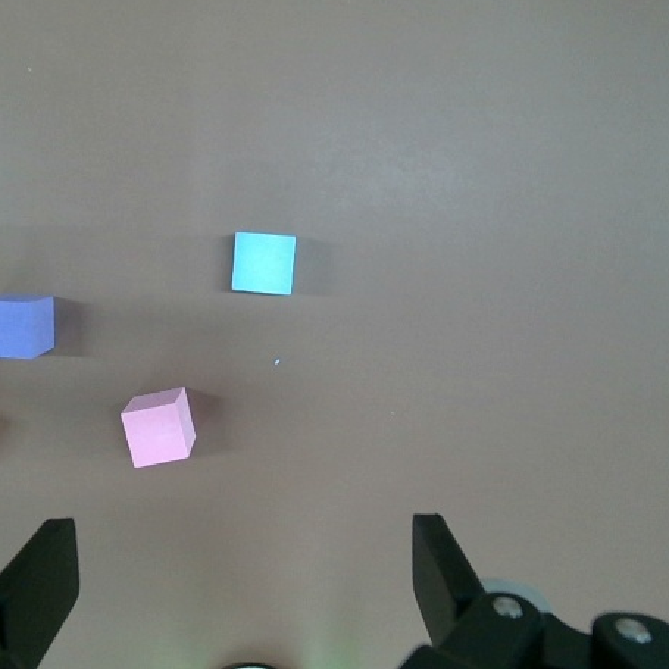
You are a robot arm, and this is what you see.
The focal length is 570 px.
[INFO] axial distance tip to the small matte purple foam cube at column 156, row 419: 41.8cm.
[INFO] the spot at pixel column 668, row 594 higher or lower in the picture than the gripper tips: Lower.
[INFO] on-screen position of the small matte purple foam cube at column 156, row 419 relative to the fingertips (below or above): Above.
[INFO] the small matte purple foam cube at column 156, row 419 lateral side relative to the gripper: Left.
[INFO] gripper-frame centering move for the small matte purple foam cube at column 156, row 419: 11.6cm to the left, 9.4cm down.
